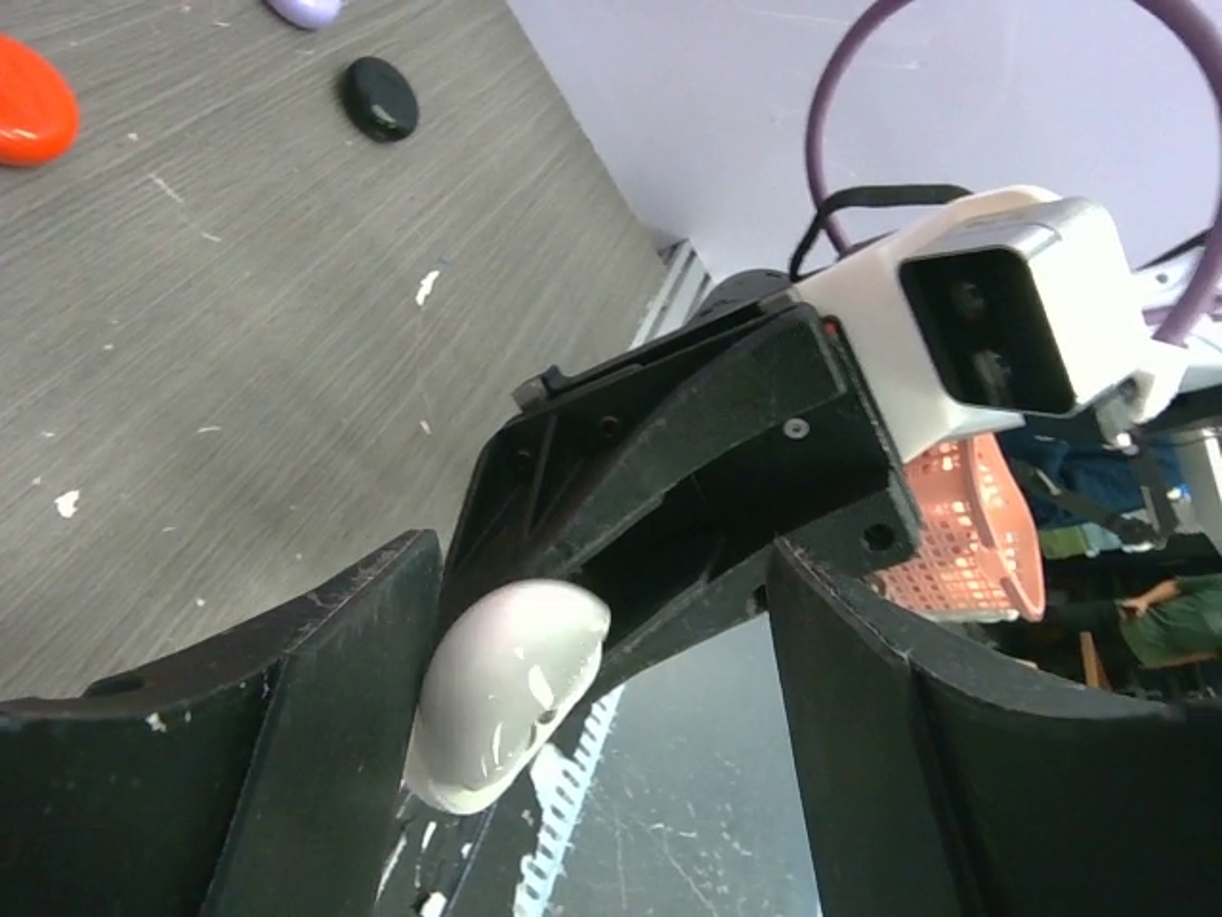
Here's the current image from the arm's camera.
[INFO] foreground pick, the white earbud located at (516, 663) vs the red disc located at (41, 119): white earbud
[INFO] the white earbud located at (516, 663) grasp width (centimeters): 3
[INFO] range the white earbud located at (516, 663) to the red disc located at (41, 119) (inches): 12
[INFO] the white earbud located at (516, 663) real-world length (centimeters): 5
